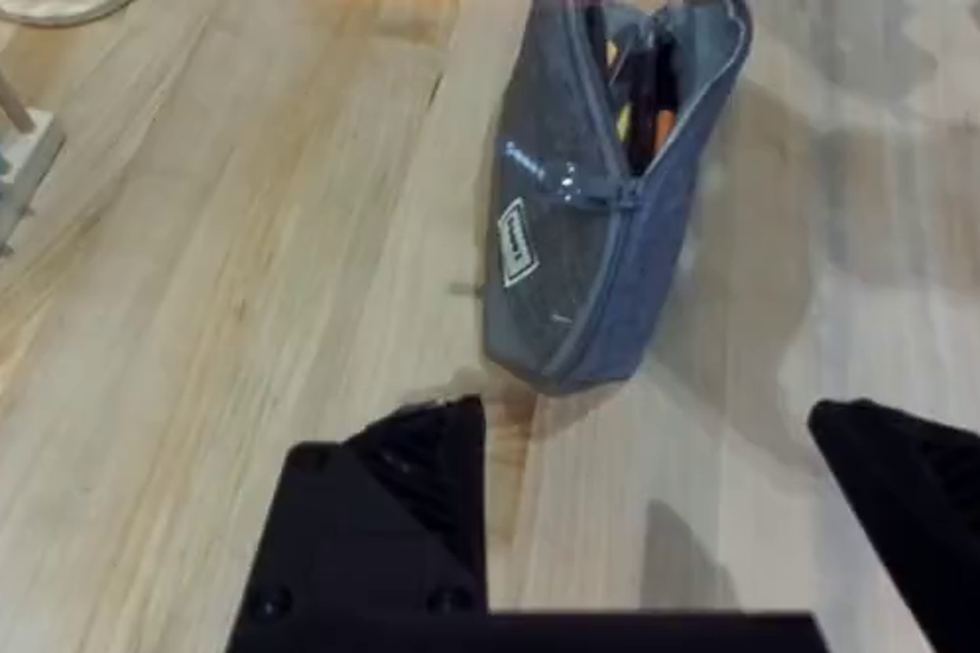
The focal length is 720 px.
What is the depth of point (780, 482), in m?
0.338
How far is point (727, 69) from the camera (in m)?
0.316
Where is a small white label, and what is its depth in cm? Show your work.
Pixel: (514, 225)
Opposite edges: (513, 201), (522, 280)
Span in the image = √((522 - 513)² + (280 - 201)²) = 80 px
Real span ≈ 3.8 cm
Depth = focal length × real span / span in the image = 720 × 3.8 / 80 = 34.2 cm
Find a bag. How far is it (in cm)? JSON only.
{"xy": [587, 217], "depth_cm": 28.5}
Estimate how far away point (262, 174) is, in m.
0.374
